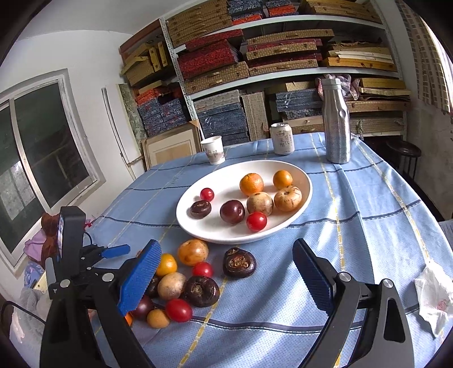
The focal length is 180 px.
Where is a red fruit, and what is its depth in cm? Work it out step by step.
Position in the image: (202, 269)
Edge pixels: (192, 268), (213, 270)
Apparent size = sqrt((213 - 192)**2 + (270 - 268)**2) = 21 px
Real size ~ 2.7 cm
Depth = focal length * real size / apparent size = 180 * 2.7 / 21 = 23.1 cm
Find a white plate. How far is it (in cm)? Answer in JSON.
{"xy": [211, 229], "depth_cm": 29.3}
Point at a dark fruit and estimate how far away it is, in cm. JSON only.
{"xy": [239, 262], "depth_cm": 20.7}
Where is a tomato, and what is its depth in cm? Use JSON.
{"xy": [178, 309], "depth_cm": 16.1}
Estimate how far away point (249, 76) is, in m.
1.093
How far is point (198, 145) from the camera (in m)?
1.405
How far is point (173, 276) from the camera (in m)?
0.198
